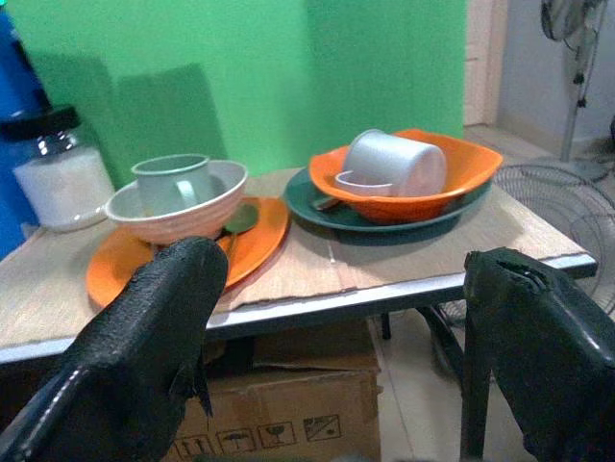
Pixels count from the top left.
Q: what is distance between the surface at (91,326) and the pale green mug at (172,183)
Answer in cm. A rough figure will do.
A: 35 cm.
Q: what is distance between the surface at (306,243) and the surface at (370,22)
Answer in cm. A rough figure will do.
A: 33 cm.
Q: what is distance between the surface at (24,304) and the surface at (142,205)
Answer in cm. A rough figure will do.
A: 15 cm.
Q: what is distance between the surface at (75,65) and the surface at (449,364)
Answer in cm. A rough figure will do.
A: 102 cm.
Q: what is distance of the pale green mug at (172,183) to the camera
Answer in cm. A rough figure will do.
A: 39 cm.
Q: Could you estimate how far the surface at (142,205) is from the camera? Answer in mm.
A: 411 mm.
